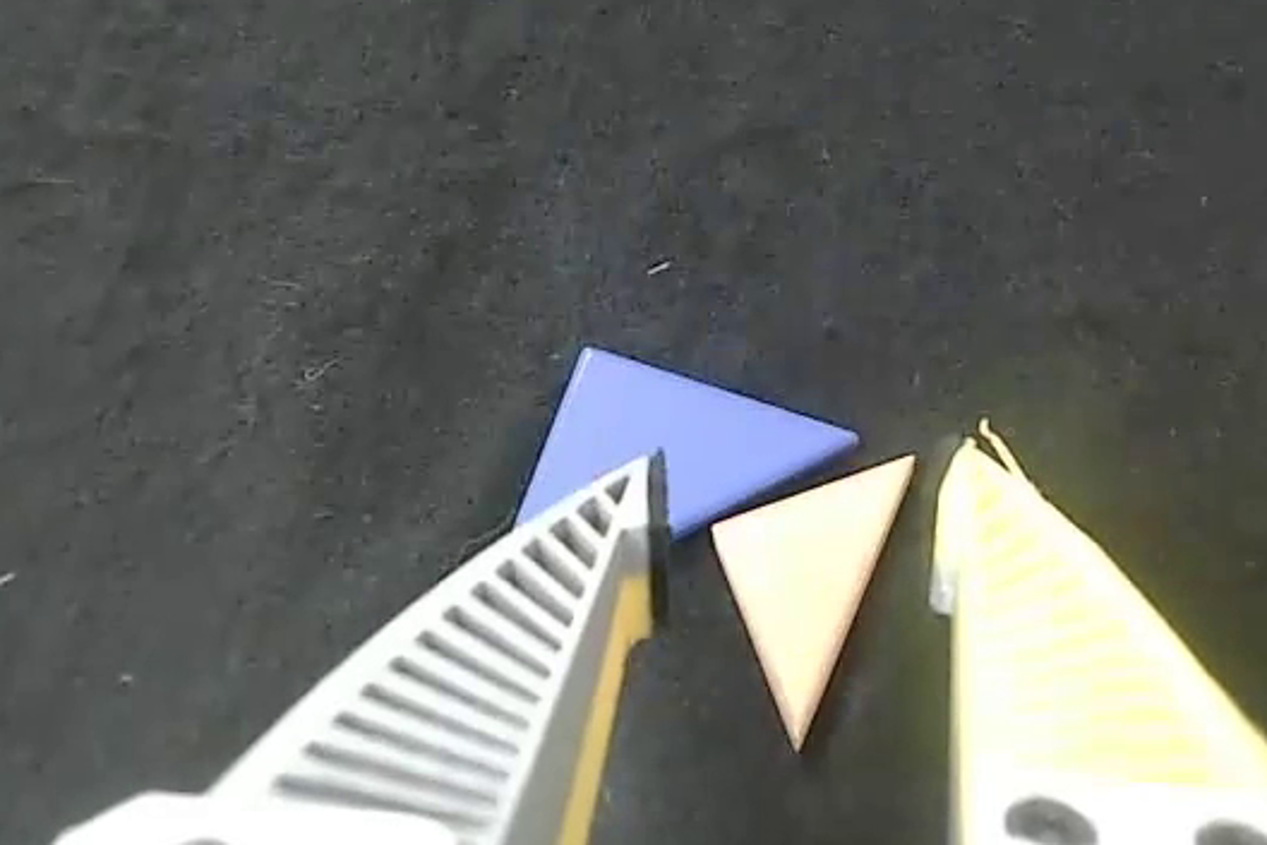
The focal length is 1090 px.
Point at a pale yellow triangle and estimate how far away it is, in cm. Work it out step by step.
Location: (802, 553)
Opposite edges: (716, 547), (858, 604)
Apparent size = √((858 − 716)² + (604 − 547)²) = 153 px
Physical size ≈ 2.3 cm
Distance from the camera = focal length × physical size / apparent size = 1090 × 2.3 / 153 = 16.4 cm
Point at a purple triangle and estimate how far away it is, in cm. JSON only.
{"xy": [733, 445], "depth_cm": 17.3}
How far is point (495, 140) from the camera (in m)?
0.20
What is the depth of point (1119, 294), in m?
0.20
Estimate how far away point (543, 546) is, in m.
0.11
